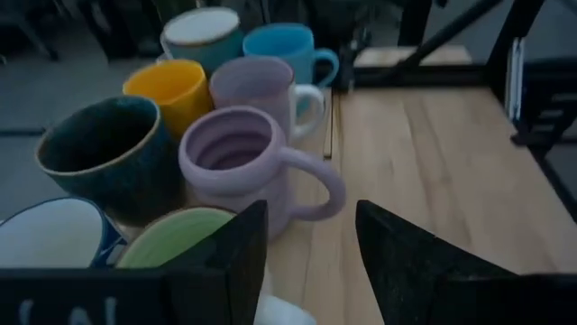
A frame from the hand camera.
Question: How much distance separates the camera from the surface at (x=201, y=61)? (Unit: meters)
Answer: 0.33

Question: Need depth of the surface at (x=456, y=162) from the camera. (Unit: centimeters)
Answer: 51

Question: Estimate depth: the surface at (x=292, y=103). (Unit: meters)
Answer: 0.29

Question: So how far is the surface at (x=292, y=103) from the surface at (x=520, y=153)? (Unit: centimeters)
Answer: 47

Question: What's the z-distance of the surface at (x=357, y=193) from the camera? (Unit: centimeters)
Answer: 48

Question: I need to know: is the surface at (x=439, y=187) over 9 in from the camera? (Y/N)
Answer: Y

